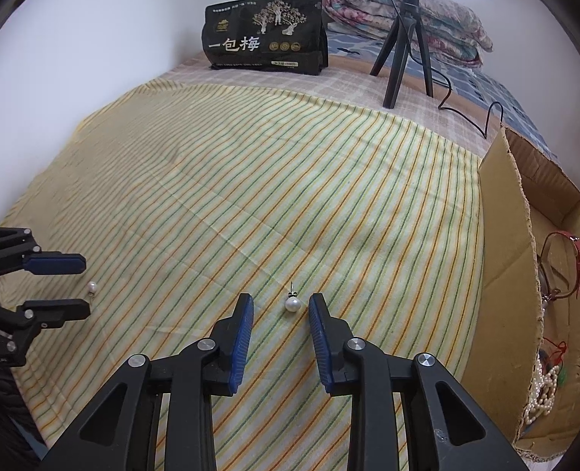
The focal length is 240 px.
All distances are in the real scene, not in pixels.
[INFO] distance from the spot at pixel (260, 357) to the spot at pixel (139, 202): 159 mm
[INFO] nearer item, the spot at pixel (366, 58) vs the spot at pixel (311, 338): the spot at pixel (311, 338)
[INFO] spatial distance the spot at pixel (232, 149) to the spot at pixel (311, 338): 170 mm
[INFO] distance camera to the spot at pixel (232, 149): 200 mm
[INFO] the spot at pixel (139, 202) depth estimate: 171 mm
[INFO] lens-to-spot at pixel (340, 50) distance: 466 mm
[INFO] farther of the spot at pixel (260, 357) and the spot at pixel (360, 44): the spot at pixel (360, 44)
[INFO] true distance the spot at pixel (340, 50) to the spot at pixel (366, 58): 91 mm
